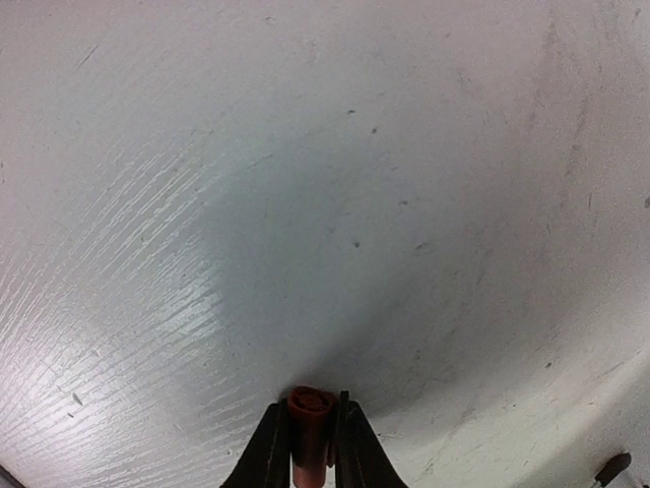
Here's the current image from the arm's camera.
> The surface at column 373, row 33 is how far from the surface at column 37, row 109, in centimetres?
8.8 centimetres
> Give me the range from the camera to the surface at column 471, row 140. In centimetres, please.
7.3 centimetres
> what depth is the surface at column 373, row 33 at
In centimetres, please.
6.6 centimetres
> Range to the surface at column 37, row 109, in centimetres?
6.8 centimetres
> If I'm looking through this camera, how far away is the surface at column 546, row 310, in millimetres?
86 millimetres
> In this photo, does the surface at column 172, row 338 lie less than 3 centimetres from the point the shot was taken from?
no
